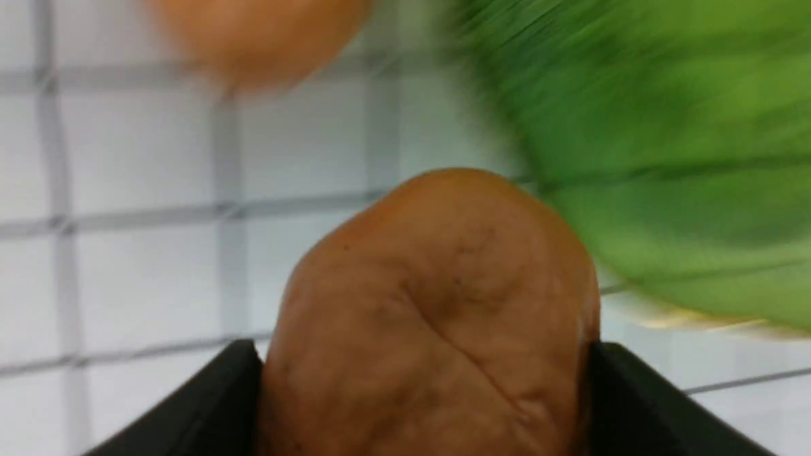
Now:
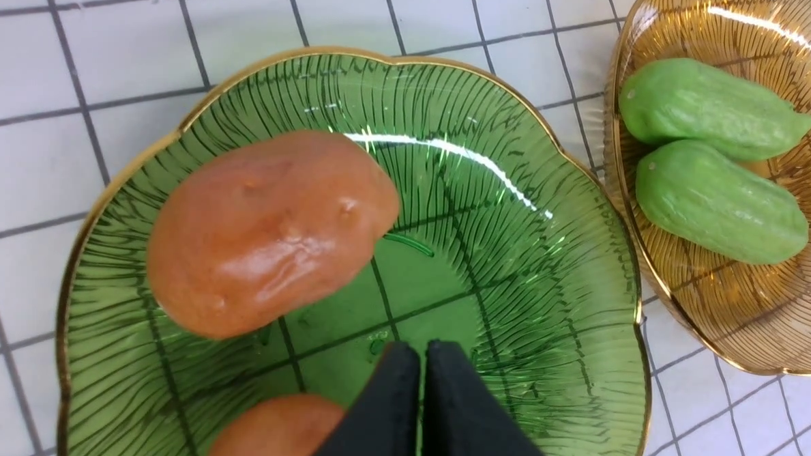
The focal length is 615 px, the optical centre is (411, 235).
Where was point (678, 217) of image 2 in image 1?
out of view
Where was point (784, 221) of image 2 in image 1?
out of view
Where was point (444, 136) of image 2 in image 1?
out of view
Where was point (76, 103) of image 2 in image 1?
out of view
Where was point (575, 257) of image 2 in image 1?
out of view
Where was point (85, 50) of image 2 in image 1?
out of view
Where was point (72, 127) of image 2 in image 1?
out of view
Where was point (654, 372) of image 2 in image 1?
out of view
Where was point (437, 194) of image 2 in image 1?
out of view
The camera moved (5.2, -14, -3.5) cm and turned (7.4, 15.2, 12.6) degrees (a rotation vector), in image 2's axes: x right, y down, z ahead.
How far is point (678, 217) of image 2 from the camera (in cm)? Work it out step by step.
In image 1: out of view, so can't triangulate
Depth ≈ 32.7 cm
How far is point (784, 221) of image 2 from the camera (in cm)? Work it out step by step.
In image 1: out of view, so can't triangulate
Depth ≈ 33.9 cm
